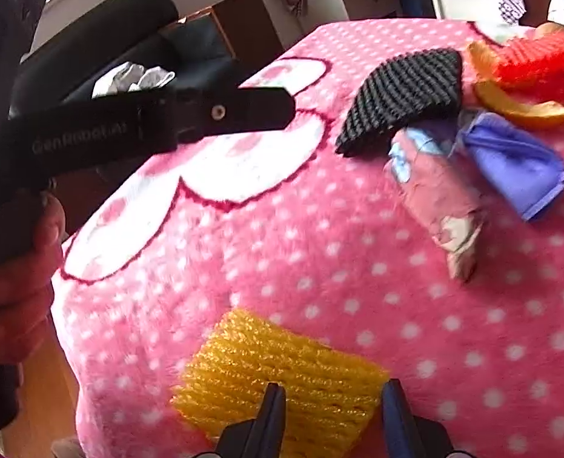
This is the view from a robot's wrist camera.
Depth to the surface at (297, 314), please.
16.1 cm

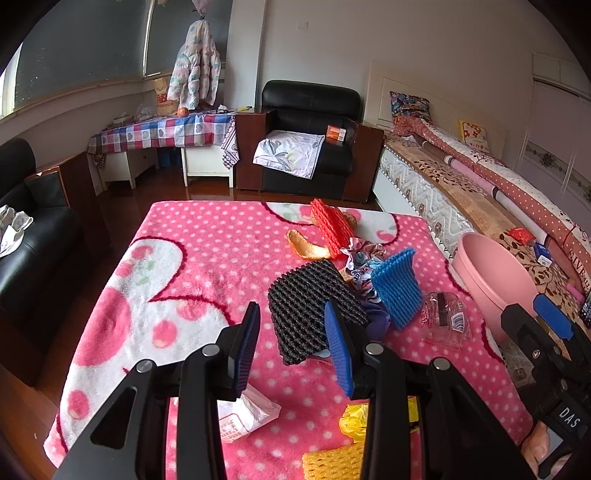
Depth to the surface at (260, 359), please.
19.1 cm

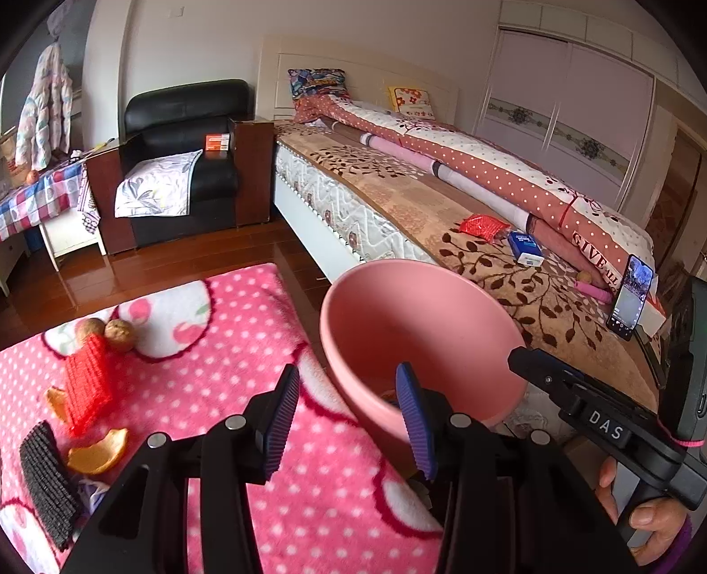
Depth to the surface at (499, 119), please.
221.7 cm

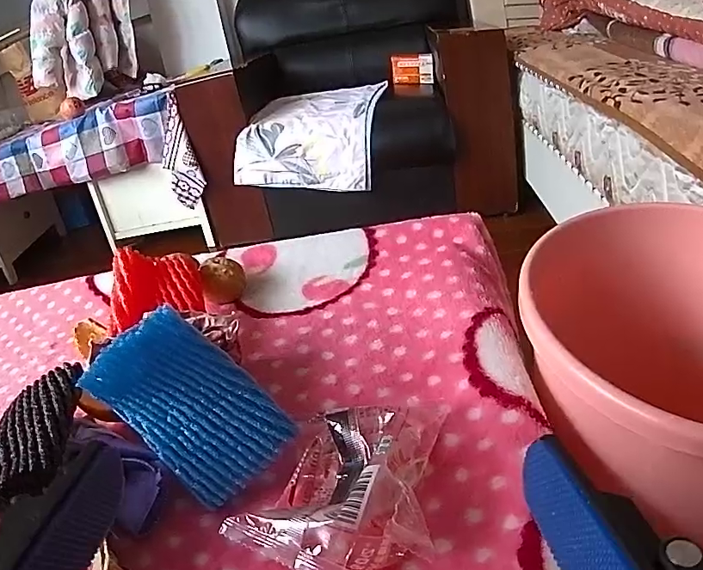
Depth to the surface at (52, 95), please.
160.5 cm

